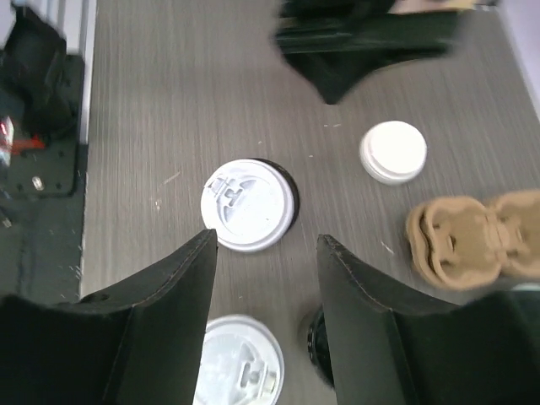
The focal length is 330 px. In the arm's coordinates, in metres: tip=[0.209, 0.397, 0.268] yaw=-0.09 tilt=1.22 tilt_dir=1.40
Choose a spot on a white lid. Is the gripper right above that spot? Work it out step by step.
White lid: at (246, 200)
Going straight down, the gripper lands at: (222, 287)
Offset right in the image: about 0.012 m
Offset up in the image: about 0.072 m
Image right, in the arm's axes = (cos(yaw), sin(yaw)) = (cos(-0.09), sin(-0.09)) = (0.996, -0.090)
Image up, in the arm's axes = (-sin(yaw), cos(yaw)) = (0.090, 0.996)
Move = offset right * image right + offset up * image up = 0.012 * (0.996, -0.090) + 0.072 * (0.090, 0.996) = (0.018, 0.071) m
New position = tip + move = (0.209, 0.397) + (0.018, 0.071) = (0.227, 0.468) m
Length of the move = sqrt(0.018^2 + 0.071^2) = 0.073 m
Lined up (within 0.02 m)? 0.073 >= 0.02, so no
